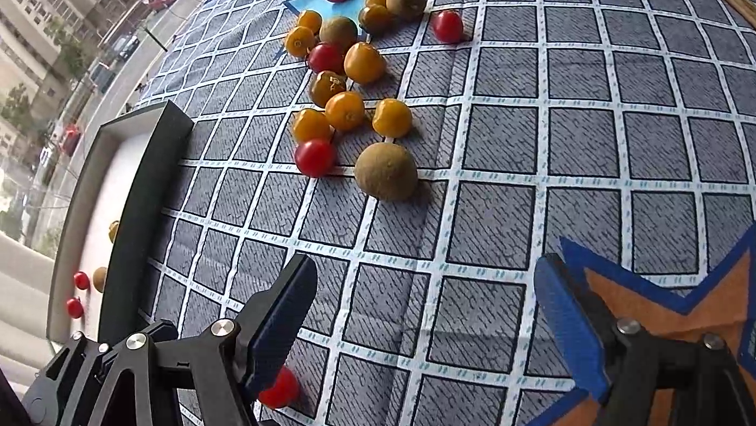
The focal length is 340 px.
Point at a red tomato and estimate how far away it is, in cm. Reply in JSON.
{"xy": [313, 156], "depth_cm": 16.2}
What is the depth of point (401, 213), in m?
0.151
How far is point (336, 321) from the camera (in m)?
0.135
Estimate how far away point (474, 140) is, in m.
0.158
